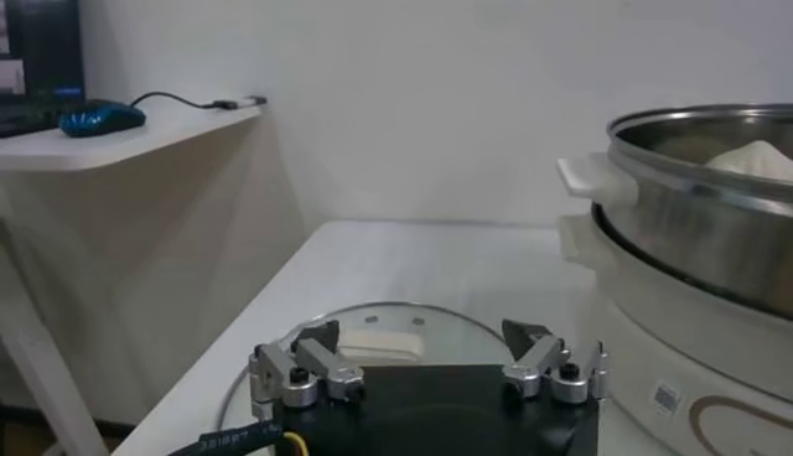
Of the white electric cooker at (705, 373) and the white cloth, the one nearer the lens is the white electric cooker.
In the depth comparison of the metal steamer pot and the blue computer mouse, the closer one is the metal steamer pot.
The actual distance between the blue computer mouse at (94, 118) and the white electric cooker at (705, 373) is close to 62.7 centimeters.
